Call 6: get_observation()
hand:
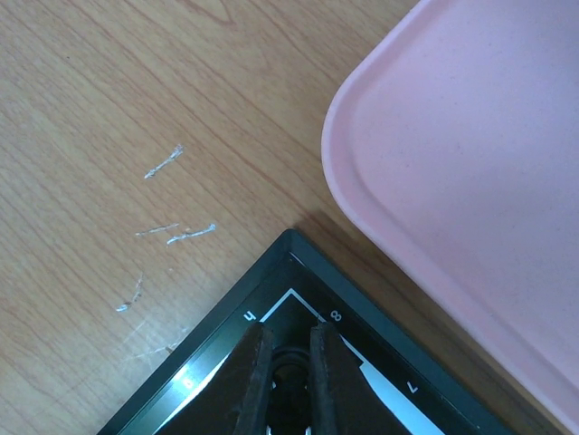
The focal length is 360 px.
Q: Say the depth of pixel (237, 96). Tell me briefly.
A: 5.3 inches or so.
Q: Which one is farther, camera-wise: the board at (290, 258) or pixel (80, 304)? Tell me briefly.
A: Probably pixel (80, 304).
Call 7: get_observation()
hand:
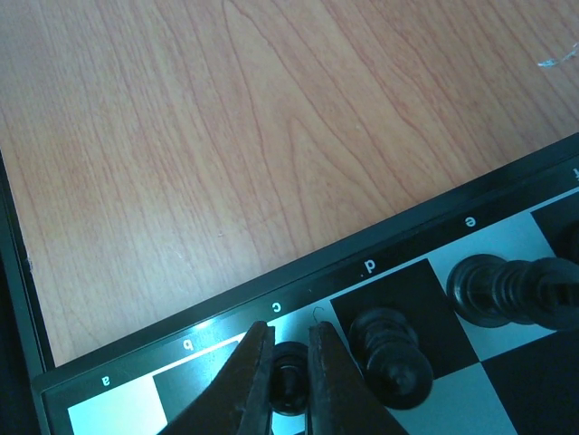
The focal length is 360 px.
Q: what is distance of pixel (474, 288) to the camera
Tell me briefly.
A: Depth: 3.5 inches.
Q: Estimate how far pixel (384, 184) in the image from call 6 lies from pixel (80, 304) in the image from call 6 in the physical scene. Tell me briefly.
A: About 5.0 inches.
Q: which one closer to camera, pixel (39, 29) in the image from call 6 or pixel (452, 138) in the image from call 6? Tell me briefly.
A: Pixel (452, 138) in the image from call 6 is nearer the lens.
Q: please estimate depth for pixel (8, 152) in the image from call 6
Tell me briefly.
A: 5.8 inches, roughly.
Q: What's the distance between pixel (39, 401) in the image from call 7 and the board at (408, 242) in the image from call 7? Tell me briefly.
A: Around 5.3 inches.
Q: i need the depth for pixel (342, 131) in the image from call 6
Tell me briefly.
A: Close to 4.7 inches.
